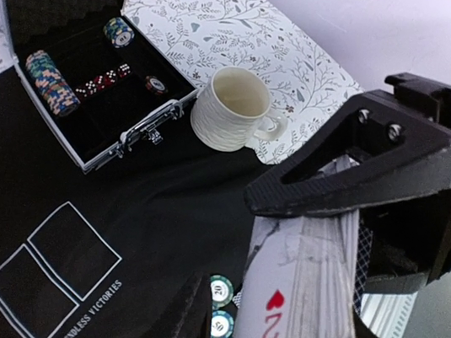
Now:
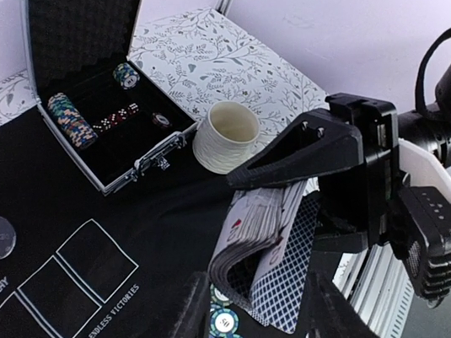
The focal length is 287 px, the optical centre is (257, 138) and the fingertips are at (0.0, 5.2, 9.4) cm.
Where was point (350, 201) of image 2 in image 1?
[414, 229]
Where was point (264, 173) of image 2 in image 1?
[311, 195]
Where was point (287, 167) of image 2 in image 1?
[349, 189]
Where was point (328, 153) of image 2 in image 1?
[413, 170]
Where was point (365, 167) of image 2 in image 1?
out of view
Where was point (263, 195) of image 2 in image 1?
[310, 234]
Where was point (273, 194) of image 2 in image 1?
[326, 232]
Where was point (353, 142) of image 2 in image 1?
out of view
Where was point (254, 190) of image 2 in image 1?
[292, 221]
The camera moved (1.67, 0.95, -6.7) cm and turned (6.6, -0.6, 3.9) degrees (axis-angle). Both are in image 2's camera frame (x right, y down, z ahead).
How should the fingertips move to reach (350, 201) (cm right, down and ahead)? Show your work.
Match in image 1: (414, 229)
Lens distortion: too large to triangulate
Estimated depth ≈ 18.0 cm
Right of the camera ≈ 6.1 cm
Down from the camera ≈ 4.2 cm
Offset = (right, down, depth) − fingertips = (6.1, 4.2, 18.0) − (0.0, 5.2, 9.4) = (6.1, -1.0, 8.6) cm
Between the fingers? no
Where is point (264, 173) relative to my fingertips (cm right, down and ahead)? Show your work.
Match in image 1: (311, 195)
Lens distortion: small
Without the rotation = (311, 195) rotated by (-6.6, 0.6, -3.9) degrees = (321, 226)
Parallax in x = 321 − 264 = 57 px
Pixels from centre = 321 − 257 = 64 px
Depth = (focal length × move right − pixels from centre × move ahead) / parallax = (287 × 1.67 − 64 × (-6.7)) / 57 = (479.29 − (-428.8)) / 57 = 908.09 / 57 = 15.9 cm
Right of the camera = (x − centre x) × depth / focal length = (264 − 257) × 15.9 / 287 = 0.4 cm
Down from the camera = (y − centre y) × depth / focal length = (173 − 138) × 15.9 / 287 = 1.9 cm
Offset = (right, down, depth) − fingertips = (0.4, 1.9, 15.9) − (0.0, 5.2, 9.4) = (0.4, -3.3, 6.5) cm
Between the fingers? no
